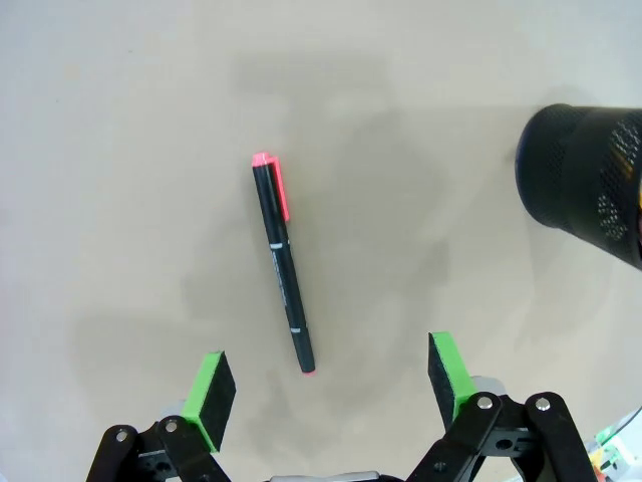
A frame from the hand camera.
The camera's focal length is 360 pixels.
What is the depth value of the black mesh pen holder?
14.4 centimeters
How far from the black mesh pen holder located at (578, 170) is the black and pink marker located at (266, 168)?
15.7 centimeters
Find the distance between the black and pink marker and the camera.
18.0 centimeters
